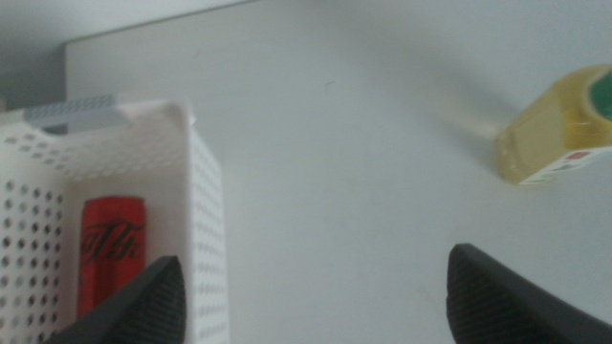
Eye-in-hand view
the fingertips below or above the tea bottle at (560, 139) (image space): below
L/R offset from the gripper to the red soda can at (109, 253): left: 16.8 cm
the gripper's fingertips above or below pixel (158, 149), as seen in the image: below
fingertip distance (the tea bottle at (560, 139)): 27.1 cm
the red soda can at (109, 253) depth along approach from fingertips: 21.5 cm
